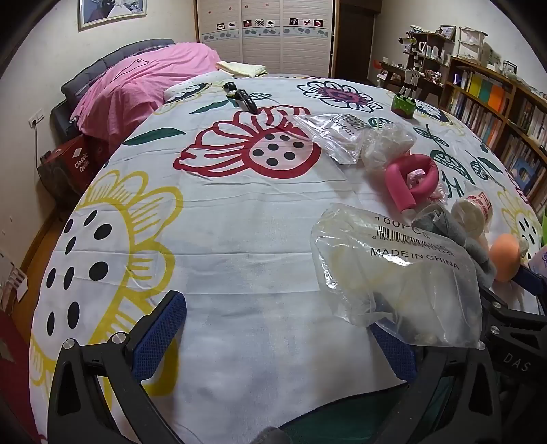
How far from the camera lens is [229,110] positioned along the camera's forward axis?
256 mm

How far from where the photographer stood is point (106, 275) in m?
0.11

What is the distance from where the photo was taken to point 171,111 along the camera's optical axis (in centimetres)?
27.9

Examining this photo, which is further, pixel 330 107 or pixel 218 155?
pixel 330 107

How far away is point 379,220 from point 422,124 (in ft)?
1.12

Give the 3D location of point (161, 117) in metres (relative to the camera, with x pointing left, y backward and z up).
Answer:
(0.181, -0.266, 0.183)

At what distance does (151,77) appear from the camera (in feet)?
3.03

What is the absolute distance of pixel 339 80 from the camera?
14.50 inches

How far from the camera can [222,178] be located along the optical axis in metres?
0.17

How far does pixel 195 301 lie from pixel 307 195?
0.11m

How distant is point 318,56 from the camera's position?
2.41 metres

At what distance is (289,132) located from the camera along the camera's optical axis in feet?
0.69

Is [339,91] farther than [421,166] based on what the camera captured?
Yes

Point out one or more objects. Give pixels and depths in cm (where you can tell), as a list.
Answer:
- pink pillow (137, 89): 82.4 cm
- pink roller (414, 178): 15.7 cm
- clear plastic bag (393, 270)

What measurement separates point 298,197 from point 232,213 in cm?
4.9

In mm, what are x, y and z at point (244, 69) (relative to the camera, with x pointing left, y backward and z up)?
(312, -1720, 1708)

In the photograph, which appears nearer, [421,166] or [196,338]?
[196,338]

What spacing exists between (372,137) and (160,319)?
0.20 metres
